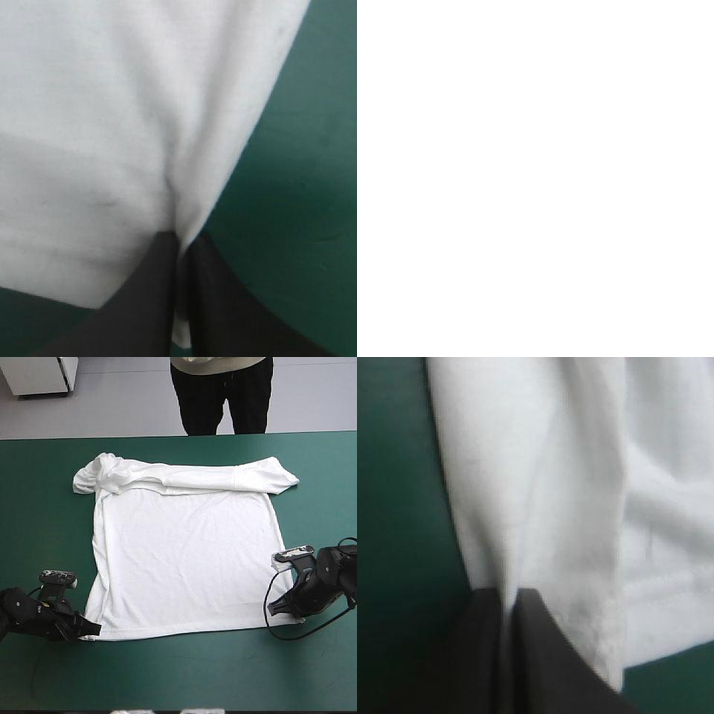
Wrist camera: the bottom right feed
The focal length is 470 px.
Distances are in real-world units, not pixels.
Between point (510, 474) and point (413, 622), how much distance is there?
0.044 m

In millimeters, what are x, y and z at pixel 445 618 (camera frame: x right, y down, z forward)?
(-23, 21, 119)

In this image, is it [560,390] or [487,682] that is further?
[560,390]

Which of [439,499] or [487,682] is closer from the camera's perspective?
[487,682]

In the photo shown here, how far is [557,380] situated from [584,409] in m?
0.010

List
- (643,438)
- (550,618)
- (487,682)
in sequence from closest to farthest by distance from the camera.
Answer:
(487,682)
(550,618)
(643,438)

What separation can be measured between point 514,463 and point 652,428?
0.132ft

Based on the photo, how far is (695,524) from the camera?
0.439 ft

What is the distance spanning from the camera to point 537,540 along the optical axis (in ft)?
0.405

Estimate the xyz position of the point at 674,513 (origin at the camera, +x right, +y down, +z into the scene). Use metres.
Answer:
(0.038, -0.006, 0.131)

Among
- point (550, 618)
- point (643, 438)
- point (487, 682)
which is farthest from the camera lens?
point (643, 438)

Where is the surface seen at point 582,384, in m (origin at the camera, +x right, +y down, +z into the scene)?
(0.012, -0.039, 0.119)

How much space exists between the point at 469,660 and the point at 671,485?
0.252 ft

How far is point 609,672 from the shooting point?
13.1 cm

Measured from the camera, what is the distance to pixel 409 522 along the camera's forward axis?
0.373 ft

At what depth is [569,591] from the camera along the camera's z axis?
0.127 m

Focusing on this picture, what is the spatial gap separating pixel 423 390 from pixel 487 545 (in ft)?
0.134

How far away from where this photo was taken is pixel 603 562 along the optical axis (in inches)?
5.00

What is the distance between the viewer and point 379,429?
10.8 cm

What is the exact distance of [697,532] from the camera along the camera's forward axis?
0.135 metres

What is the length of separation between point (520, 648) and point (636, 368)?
77 millimetres

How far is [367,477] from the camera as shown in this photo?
0.357ft

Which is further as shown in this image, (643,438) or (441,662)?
(643,438)
